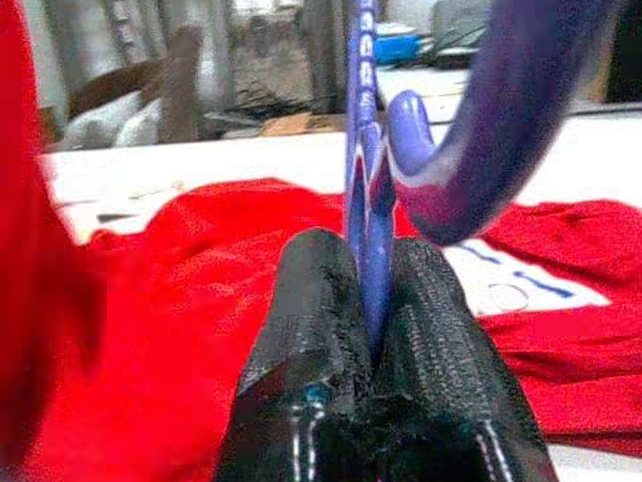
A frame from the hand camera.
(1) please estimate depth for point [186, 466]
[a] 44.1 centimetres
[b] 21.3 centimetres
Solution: [b]
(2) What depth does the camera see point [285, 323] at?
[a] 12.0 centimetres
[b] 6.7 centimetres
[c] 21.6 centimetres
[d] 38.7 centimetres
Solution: [b]
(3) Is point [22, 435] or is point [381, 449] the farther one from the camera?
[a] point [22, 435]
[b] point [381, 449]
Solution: [a]
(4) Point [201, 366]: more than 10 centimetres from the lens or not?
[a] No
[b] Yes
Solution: [b]
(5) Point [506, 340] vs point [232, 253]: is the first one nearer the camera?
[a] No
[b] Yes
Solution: [b]
